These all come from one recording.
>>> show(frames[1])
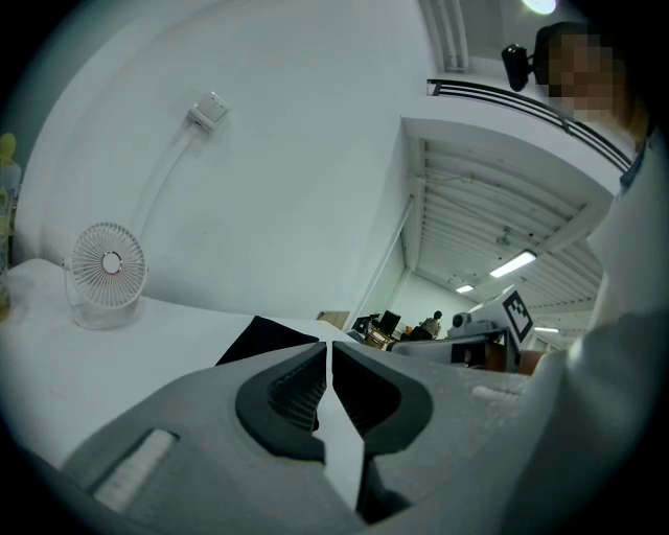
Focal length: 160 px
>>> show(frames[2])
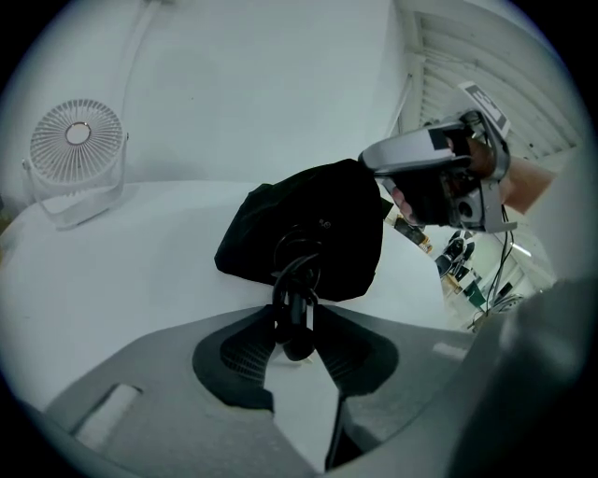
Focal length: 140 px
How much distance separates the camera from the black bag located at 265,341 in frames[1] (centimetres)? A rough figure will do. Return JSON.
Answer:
{"answer_cm": 41}
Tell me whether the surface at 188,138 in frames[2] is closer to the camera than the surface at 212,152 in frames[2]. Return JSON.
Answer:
{"answer": true}
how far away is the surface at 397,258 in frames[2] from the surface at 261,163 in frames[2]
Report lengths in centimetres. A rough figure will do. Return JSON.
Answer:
{"answer_cm": 56}
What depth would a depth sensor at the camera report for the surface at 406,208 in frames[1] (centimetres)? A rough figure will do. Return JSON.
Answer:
{"answer_cm": 206}
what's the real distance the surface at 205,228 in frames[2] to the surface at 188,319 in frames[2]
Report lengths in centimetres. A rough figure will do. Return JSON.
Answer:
{"answer_cm": 13}
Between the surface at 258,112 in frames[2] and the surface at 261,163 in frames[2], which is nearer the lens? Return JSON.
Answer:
{"answer": "surface at 258,112 in frames[2]"}
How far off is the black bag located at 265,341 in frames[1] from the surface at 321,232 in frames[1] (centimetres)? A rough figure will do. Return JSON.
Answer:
{"answer_cm": 60}
